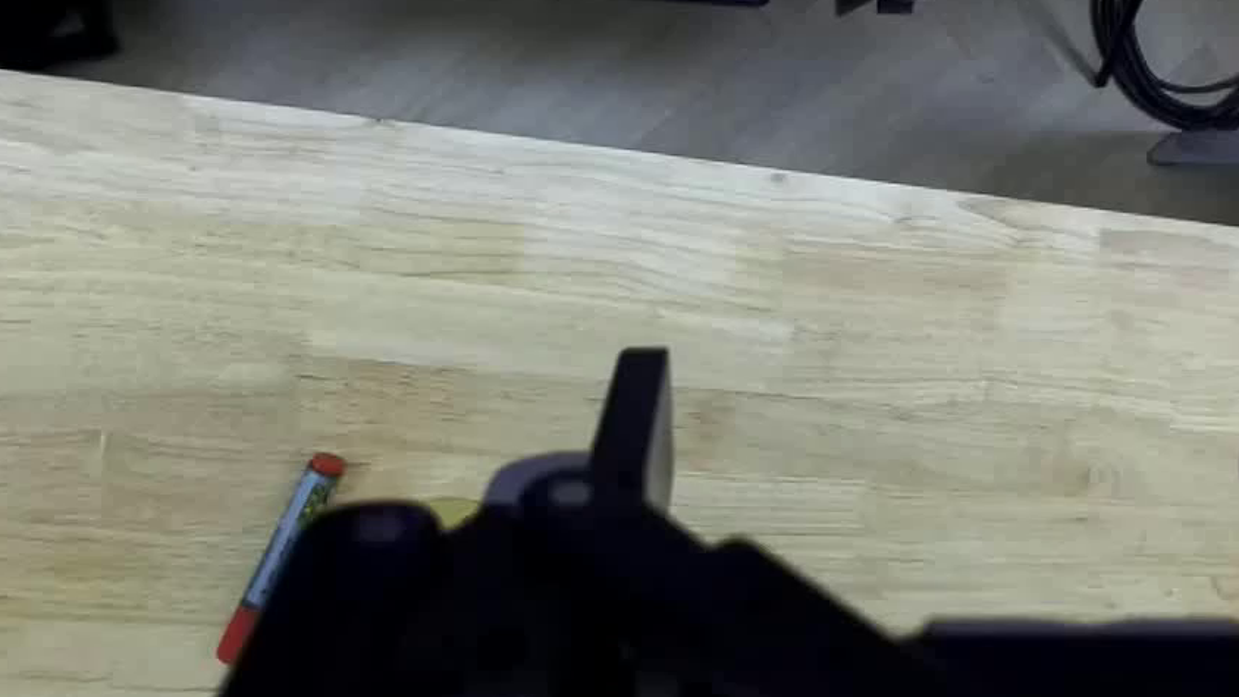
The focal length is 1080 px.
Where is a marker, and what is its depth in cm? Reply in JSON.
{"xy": [325, 470], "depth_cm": 60.2}
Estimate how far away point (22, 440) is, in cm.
58.7
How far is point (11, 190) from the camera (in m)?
0.573
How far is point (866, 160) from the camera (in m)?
1.489
